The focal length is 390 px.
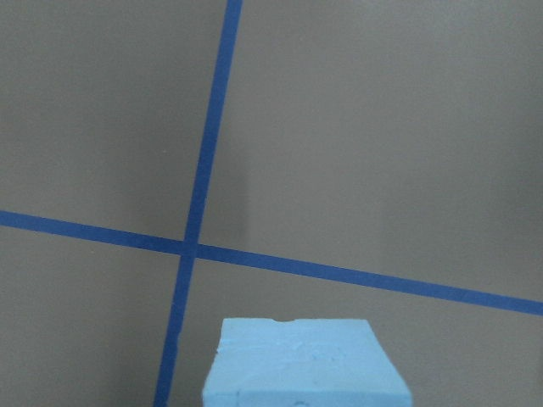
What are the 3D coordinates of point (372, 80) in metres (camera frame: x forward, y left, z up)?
(0.269, -0.069, 0.085)

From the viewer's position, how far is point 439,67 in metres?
0.271

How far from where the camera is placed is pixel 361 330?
144 mm

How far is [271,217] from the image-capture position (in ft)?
0.893

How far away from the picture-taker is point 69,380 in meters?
0.273

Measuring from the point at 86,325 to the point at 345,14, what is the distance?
0.275m

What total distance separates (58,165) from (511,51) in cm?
31.9

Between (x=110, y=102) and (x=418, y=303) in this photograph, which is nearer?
(x=110, y=102)

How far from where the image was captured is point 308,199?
0.273 meters

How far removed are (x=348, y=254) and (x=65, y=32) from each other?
0.240m

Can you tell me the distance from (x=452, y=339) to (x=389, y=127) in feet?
0.528

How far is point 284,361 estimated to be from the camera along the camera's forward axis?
0.392ft

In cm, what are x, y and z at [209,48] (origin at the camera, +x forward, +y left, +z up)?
(26.1, 4.1, 10.4)

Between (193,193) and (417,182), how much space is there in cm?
15.6

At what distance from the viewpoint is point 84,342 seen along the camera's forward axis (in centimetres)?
27.2

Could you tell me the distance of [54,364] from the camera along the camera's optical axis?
272mm

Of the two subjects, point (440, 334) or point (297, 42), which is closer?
point (297, 42)

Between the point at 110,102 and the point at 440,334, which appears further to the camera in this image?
the point at 440,334

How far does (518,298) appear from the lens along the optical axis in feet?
0.944

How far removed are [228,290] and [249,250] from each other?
31 mm

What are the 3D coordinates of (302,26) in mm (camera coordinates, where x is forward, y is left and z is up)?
(263, -21, 119)
